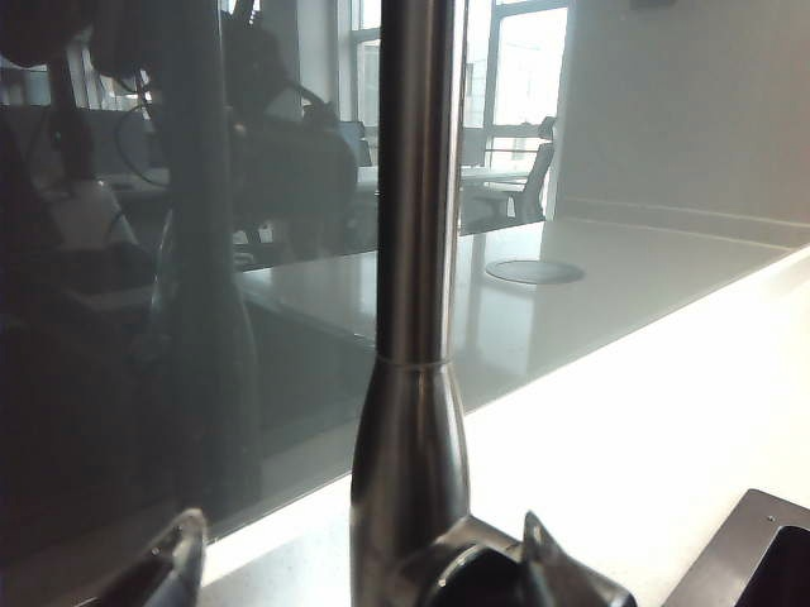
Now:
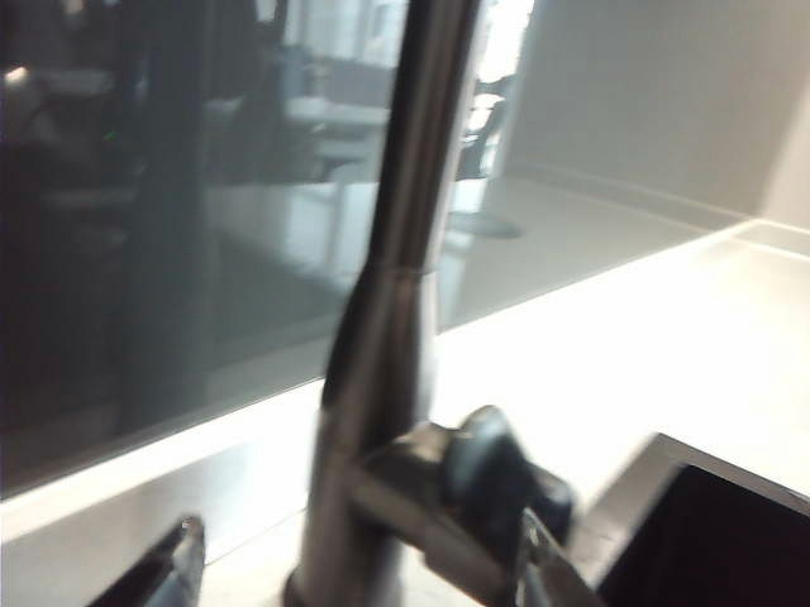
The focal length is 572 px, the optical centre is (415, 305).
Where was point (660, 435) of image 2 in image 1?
[750, 491]
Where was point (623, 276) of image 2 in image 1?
[698, 310]
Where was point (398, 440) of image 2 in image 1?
[435, 542]
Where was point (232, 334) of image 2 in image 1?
[275, 429]
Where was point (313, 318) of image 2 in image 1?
[358, 401]
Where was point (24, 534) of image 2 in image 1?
out of view
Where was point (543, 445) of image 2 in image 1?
[621, 511]
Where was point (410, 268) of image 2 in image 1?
[422, 363]
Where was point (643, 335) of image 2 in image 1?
[730, 372]
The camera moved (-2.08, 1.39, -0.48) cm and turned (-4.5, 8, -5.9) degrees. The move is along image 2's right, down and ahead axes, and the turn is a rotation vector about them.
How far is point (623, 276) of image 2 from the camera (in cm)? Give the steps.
In image 1: (698, 310)
Lens distortion: small
Corrected for the turn = (698, 310) rotated by (4.5, -8, 5.9) degrees = (605, 290)
Disparity in x = 605 - 623 = -18 px
Pixels from centre = 605 - 415 = 190 px
Depth = (focal length × move right - pixels from centre × move ahead) / disparity = (572 × (-2.08) - 190 × (-0.48)) / (-18) = (-1189.76 - (-91.2)) / (-18) = -1098.56 / (-18) = 61.0 cm
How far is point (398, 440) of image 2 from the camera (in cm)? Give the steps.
In image 1: (435, 542)
Lens distortion: small
Corrected for the turn = (435, 542) rotated by (4.5, -8, 5.9) degrees = (334, 489)
Disparity in x = 334 - 398 = -64 px
Pixels from centre = 334 - 415 = -81 px
Depth = (focal length × move right - pixels from centre × move ahead) / disparity = (572 × (-2.08) - (-81) × (-0.48)) / (-64) = (-1189.76 - 38.88) / (-64) = -1228.64 / (-64) = 19.2 cm
